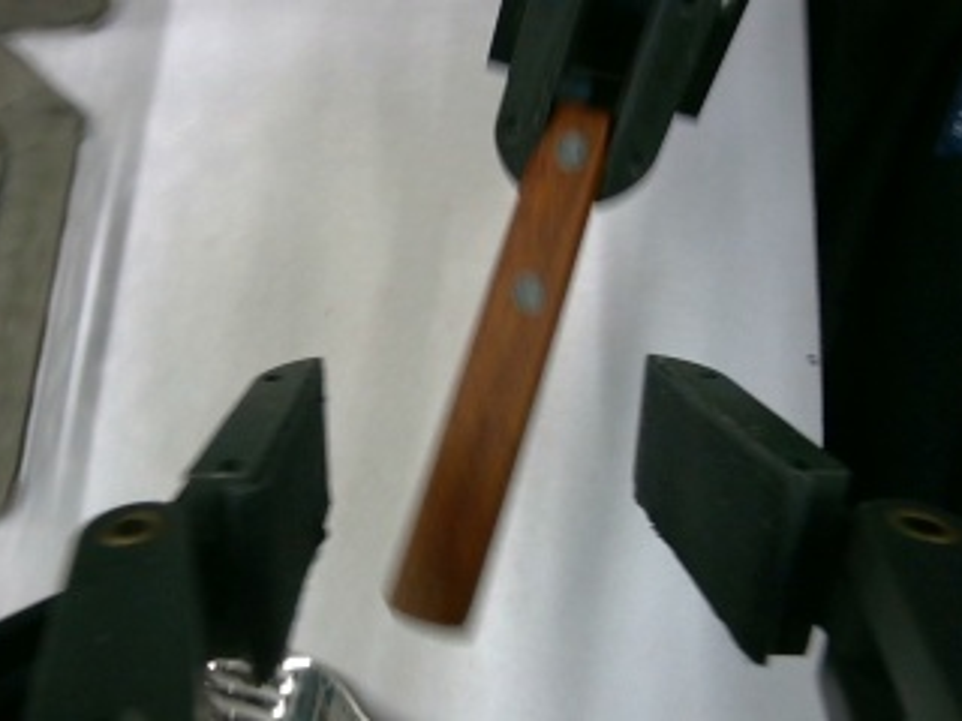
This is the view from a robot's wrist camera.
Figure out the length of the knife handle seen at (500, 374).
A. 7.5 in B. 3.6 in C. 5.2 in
B. 3.6 in
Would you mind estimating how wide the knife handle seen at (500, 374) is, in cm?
1.3 cm.
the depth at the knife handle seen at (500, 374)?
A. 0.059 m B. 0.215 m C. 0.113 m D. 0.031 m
C. 0.113 m
